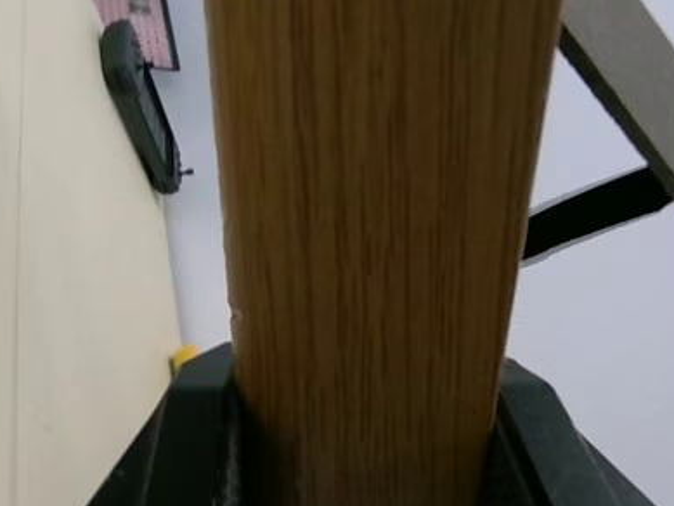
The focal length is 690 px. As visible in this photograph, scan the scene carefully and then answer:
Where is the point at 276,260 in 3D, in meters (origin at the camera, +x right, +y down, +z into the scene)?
(-0.006, 0.001, 0.065)

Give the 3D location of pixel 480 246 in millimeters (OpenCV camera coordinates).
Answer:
(13, 0, 65)

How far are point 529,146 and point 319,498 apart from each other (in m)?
0.043

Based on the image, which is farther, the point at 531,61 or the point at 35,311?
the point at 35,311

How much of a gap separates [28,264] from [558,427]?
13.10 inches

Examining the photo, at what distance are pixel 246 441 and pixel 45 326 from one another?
1.010 ft

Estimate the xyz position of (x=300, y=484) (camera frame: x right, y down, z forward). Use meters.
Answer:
(-0.004, 0.026, 0.075)

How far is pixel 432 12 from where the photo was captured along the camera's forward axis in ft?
0.190

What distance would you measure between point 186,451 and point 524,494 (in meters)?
0.033

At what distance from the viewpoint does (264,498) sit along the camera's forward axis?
78 millimetres

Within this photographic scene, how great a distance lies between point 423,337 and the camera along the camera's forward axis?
2.65 inches

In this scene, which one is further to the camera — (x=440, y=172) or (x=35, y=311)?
(x=35, y=311)

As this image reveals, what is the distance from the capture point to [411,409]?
7.0 centimetres

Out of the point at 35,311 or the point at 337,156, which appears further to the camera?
the point at 35,311

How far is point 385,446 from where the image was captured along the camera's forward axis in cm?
7.2

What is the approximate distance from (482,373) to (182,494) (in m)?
0.031

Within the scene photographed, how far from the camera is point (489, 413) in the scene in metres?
0.071

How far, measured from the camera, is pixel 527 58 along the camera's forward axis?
6.0cm

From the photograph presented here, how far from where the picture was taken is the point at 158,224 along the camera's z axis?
747 millimetres

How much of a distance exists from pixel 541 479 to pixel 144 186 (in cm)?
70.1

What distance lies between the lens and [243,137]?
2.45 inches
